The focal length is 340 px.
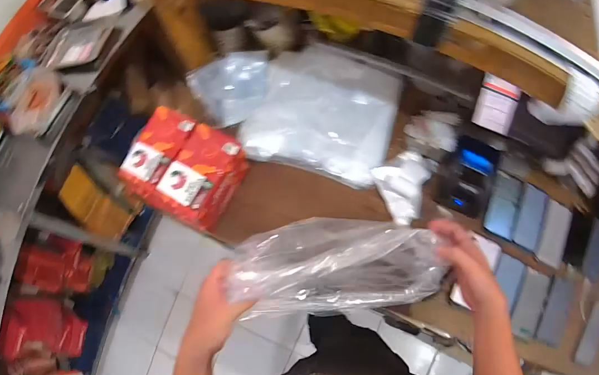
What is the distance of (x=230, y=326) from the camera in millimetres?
420

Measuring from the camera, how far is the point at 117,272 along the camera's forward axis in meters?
1.478

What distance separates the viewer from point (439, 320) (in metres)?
0.652

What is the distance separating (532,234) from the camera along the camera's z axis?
665 millimetres

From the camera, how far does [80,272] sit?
54.02 inches

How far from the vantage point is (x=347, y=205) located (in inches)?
28.79

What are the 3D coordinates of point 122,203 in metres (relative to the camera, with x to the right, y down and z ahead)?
(-0.794, 0.047, 1.392)

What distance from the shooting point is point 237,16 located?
769mm

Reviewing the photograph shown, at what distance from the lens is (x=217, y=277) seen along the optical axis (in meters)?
0.431

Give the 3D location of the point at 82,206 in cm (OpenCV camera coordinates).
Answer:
(-98.8, 5.1, 133.3)

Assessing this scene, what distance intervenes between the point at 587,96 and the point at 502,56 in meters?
0.142

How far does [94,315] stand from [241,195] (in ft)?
4.139

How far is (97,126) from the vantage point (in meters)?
1.452

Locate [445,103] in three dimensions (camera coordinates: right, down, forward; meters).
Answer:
(0.352, -0.215, 0.773)

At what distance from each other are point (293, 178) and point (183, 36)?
447 millimetres

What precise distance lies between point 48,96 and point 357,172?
2.995 ft

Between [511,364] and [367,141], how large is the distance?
54.5 centimetres
